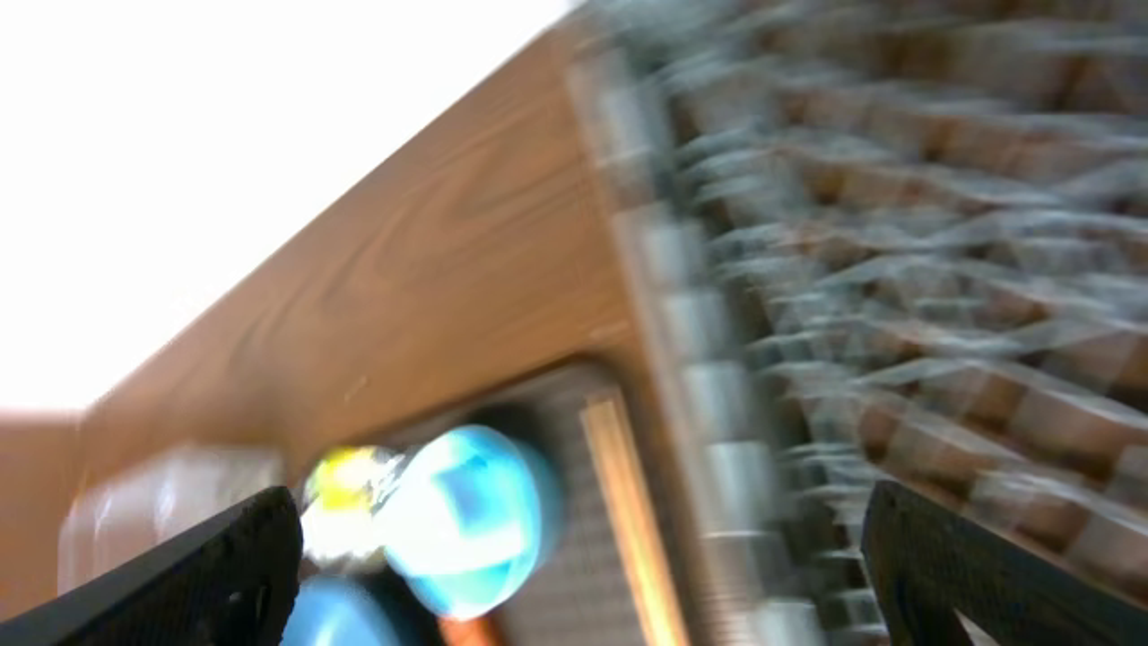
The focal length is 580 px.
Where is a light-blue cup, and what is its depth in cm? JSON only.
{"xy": [472, 510], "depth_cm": 37.4}
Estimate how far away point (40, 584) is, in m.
0.865
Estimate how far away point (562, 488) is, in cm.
41.2
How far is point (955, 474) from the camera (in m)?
0.276
